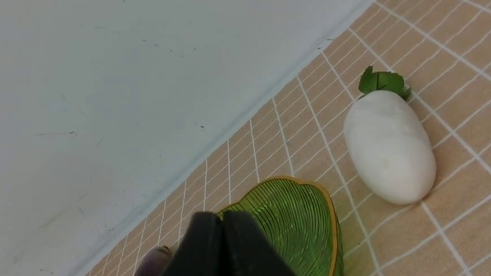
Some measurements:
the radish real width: 5.5 centimeters
